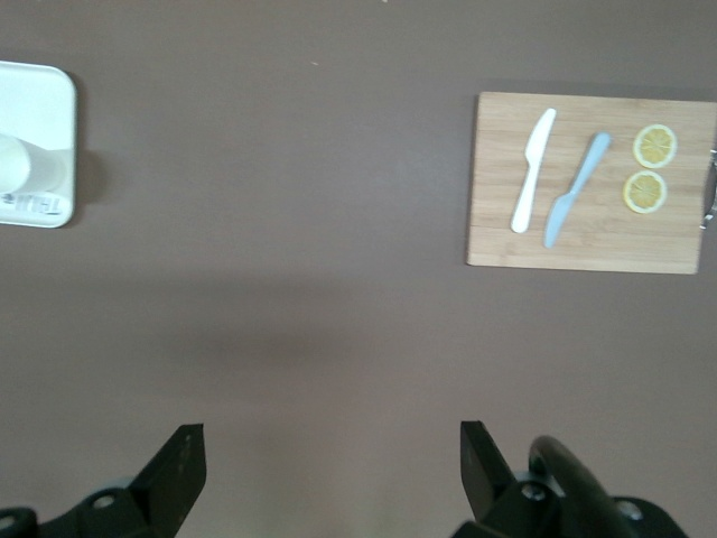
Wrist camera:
> How far away from the viewer does pixel (70, 240) sit?
about 0.626 m
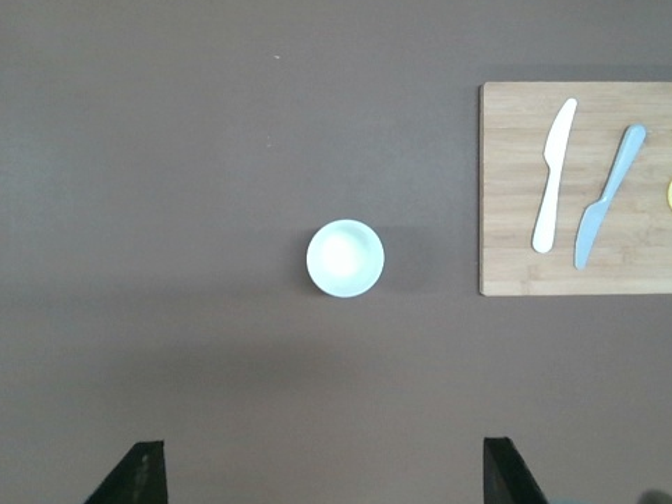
> How far away from the viewer does pixel (169, 372) sit?
about 0.628 m
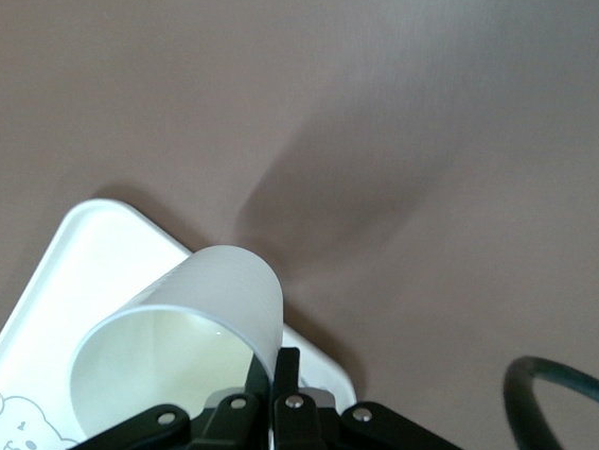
> How far away from the viewer does pixel (393, 292) sit?
about 0.242 m
